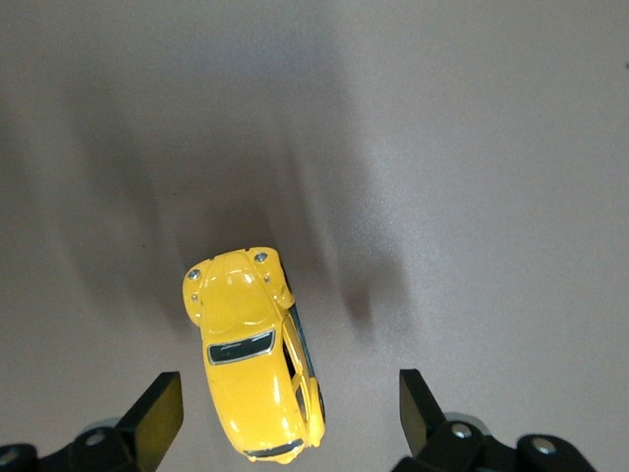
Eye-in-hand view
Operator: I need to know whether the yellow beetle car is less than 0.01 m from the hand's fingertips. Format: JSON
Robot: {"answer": false}
